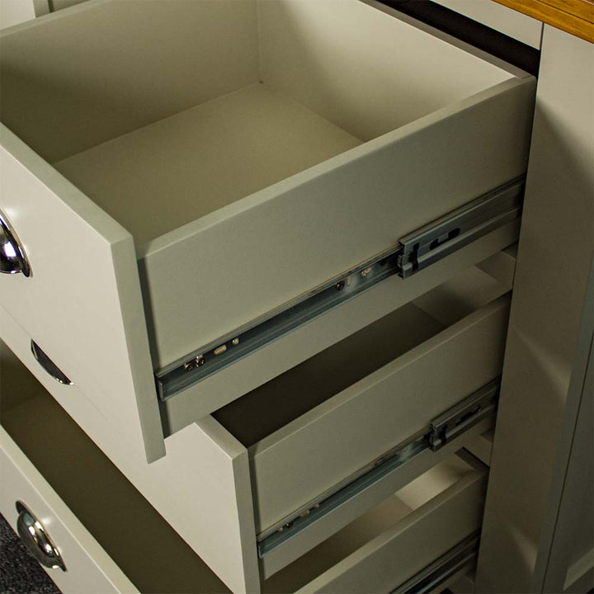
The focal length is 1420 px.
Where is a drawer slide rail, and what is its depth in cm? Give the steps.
Pixel: (351, 285)
Opposite edges: (157, 387), (521, 194)
Size in pixels = sqrt((521 - 157)^2 + (387 - 194)^2) = 412 px
Real size: about 35.3 cm
Distance from the camera = focal length * real size / size in pixels = 1420 * 35.3 / 412 = 121.7 cm
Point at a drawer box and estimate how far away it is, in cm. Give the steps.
Pixel: (366, 394)
Opposite edges: (252, 473), (507, 295)
Size in pixels = sqrt((507 - 252)^2 + (473 - 295)^2) = 311 px
Real size: about 29.9 cm
Distance from the camera = focal length * real size / size in pixels = 1420 * 29.9 / 311 = 136.5 cm
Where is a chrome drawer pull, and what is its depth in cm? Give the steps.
Pixel: (37, 539)
Opposite edges: (16, 505), (62, 570)
Size in pixels = sqrt((62 - 16)^2 + (570 - 505)^2) = 80 px
Real size: about 9.1 cm
Distance from the camera = focal length * real size / size in pixels = 1420 * 9.1 / 80 = 161.5 cm
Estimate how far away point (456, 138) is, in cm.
119.6
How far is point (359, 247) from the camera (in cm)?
119.2
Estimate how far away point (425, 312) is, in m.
1.532
